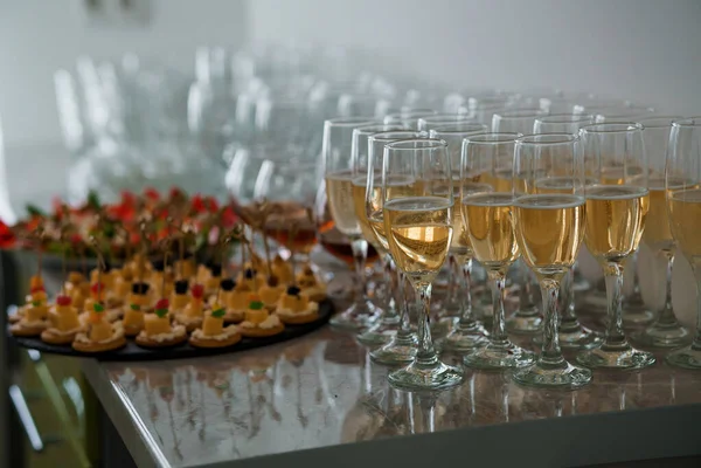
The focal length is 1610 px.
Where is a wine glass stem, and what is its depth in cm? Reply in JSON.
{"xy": [424, 328], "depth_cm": 128.6}
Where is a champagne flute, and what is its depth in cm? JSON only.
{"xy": [550, 241], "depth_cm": 120.7}
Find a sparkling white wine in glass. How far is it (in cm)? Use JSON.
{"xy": [418, 234], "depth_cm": 123.5}
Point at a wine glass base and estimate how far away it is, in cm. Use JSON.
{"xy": [616, 358], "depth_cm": 130.1}
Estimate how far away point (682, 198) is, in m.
1.251
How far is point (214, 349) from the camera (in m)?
1.392
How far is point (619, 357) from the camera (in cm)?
130.2
